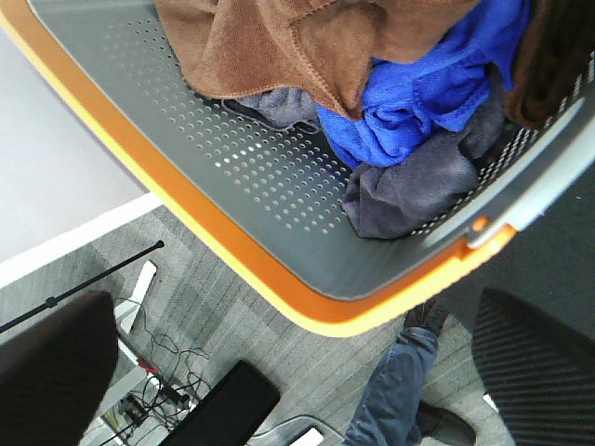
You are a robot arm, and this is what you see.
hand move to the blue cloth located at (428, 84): Right 85 mm, then up 40 mm, then forward 191 mm
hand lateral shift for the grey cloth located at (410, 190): Right 78 mm
